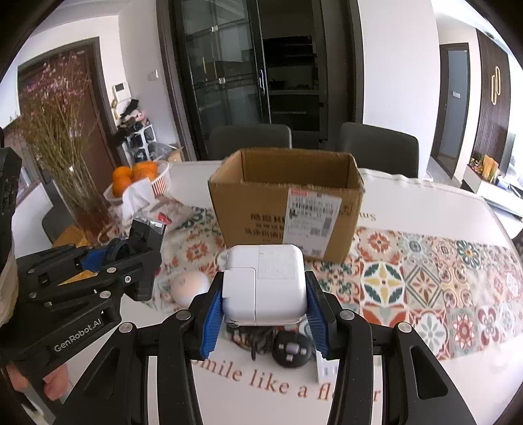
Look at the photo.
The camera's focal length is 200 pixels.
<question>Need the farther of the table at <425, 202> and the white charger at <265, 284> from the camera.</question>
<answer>The table</answer>
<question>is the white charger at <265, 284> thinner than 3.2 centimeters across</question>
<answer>Nope</answer>
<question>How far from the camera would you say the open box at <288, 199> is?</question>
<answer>28.2 centimeters</answer>
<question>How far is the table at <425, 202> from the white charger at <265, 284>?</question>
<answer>60.6 centimeters</answer>
